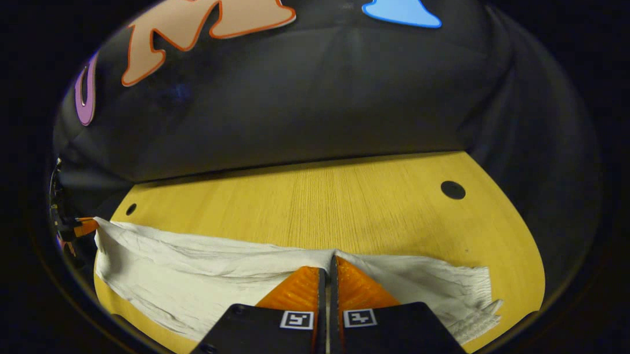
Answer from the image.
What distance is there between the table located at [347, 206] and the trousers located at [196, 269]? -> approximately 273 millimetres
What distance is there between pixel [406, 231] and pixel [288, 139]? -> approximately 271 millimetres
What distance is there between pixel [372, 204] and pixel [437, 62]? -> approximately 316 millimetres
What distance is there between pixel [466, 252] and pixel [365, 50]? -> approximately 380 millimetres
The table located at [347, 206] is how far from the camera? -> approximately 300 millimetres
